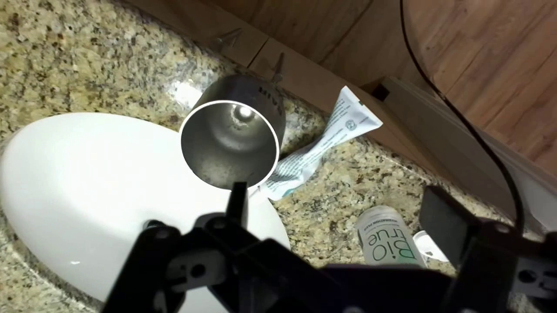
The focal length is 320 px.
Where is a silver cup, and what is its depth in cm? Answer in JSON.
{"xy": [235, 123], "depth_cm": 36.2}
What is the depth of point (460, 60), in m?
1.132
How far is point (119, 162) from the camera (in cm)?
40.0
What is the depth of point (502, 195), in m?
0.512
